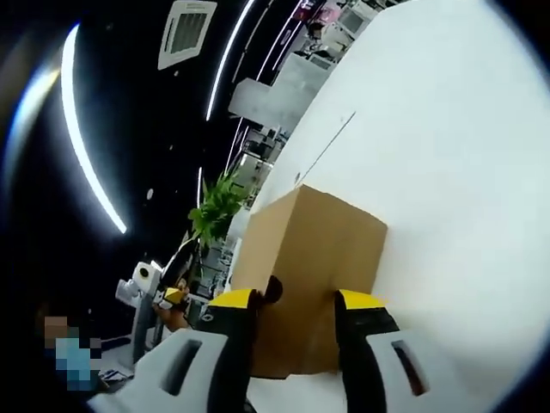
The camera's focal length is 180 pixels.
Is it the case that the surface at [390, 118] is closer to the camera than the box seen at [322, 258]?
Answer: no
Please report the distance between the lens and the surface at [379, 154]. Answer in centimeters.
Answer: 19.7 centimeters
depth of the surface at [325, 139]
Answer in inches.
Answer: 15.9 inches
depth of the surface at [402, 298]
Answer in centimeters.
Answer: 10.6 centimeters
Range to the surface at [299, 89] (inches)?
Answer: 32.4 inches
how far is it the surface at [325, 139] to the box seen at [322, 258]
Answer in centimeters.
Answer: 35.8 centimeters
